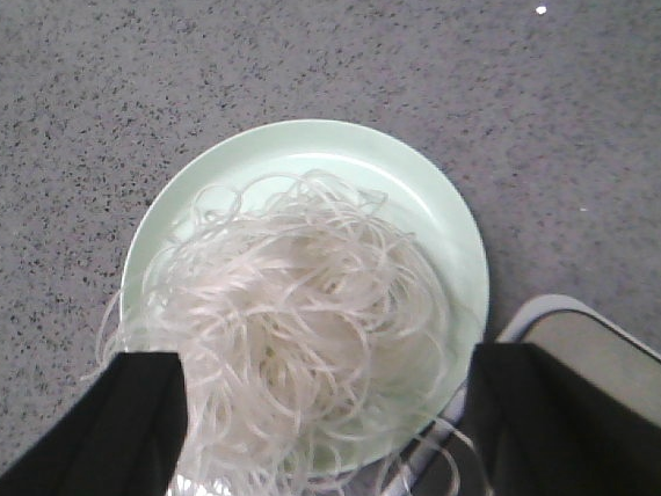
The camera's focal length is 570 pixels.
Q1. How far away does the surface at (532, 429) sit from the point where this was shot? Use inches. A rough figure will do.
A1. About 3in from the camera.

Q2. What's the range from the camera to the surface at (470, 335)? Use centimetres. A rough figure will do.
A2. Its depth is about 27cm.

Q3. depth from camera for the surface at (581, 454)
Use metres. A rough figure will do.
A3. Approximately 0.08m.

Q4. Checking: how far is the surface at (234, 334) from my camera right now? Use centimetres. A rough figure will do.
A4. The depth is 24cm.

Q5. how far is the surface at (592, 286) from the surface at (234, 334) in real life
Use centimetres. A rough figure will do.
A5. The distance is about 18cm.

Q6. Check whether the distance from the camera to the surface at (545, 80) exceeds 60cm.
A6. nope

